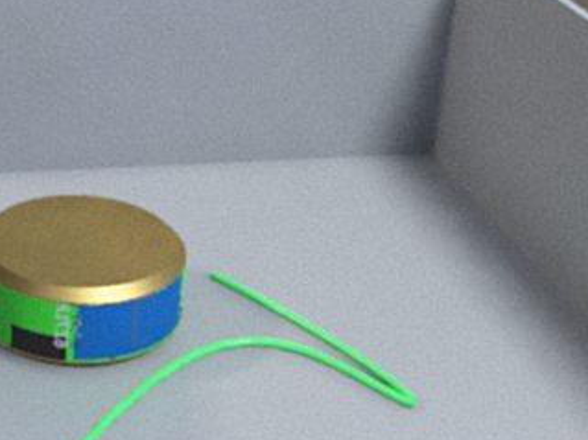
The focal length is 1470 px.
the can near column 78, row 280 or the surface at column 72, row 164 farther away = The surface at column 72, row 164.
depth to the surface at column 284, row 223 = 27 inches.
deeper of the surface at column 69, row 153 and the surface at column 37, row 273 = The surface at column 69, row 153.
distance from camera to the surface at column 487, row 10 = 28 inches.
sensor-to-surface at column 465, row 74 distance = 29 inches.
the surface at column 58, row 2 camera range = 26 inches.
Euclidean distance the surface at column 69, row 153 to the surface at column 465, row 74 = 8 inches.
